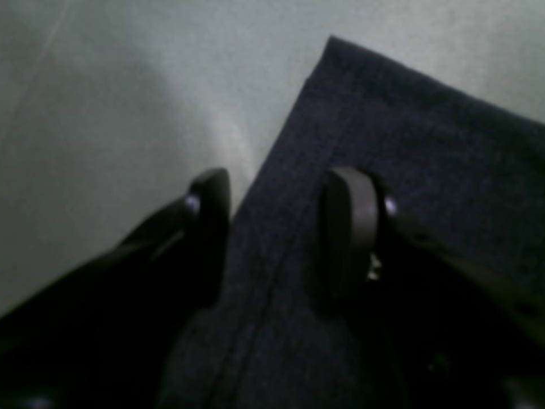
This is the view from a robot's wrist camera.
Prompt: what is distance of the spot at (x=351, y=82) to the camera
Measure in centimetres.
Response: 12.9 centimetres

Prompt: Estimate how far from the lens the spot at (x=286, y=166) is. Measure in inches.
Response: 4.6 inches

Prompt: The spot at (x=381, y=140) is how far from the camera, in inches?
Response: 4.5 inches

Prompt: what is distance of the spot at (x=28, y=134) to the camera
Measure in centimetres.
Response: 15.7 centimetres

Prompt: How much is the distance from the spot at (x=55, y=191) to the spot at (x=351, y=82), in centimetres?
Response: 14.2 centimetres

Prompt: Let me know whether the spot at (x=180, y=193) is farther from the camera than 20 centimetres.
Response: no

